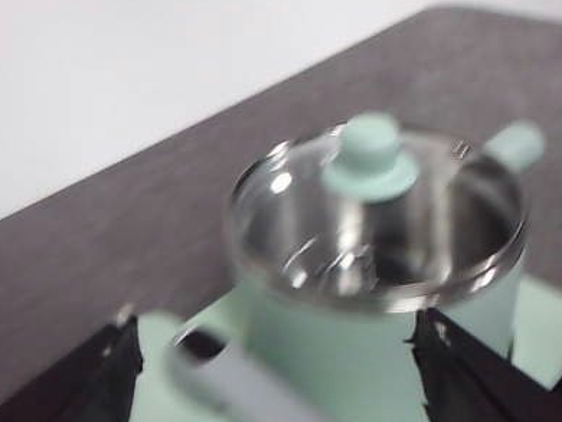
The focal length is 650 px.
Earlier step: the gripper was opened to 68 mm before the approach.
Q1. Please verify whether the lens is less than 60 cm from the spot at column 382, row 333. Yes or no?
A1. yes

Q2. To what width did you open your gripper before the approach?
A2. 68 mm

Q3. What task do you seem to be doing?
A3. Handling a toy-like or small pot

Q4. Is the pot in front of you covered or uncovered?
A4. Covered

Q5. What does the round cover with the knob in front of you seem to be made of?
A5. It seems to be clear glass with a shiny metal rim.

